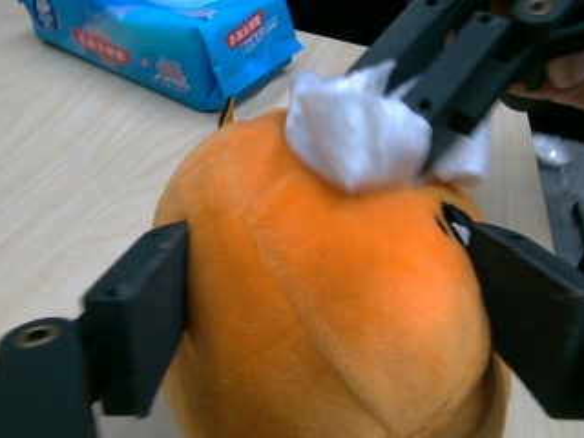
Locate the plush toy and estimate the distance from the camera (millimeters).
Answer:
[318,302], 69 millimeters

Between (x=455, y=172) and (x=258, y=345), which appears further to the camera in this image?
(x=455, y=172)

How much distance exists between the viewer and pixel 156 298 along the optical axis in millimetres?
70

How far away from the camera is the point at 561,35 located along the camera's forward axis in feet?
0.303

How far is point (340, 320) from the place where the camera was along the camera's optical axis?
0.068 metres

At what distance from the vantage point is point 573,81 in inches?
4.57

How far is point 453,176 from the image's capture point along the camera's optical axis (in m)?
0.099

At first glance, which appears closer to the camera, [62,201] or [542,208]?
[62,201]

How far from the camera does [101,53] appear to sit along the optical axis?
308 mm

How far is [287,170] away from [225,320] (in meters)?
0.034

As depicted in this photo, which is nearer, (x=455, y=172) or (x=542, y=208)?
(x=455, y=172)

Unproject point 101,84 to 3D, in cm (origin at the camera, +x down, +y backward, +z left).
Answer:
(-10.6, -31.2, 15.1)

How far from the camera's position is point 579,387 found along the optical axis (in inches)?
2.61

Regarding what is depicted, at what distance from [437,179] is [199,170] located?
5.9 centimetres

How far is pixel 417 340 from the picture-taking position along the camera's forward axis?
0.077 m

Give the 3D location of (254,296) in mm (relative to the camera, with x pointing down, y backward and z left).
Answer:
(14, -73, 7)

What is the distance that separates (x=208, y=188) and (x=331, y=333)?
0.135 ft

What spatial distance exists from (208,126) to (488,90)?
0.228 metres
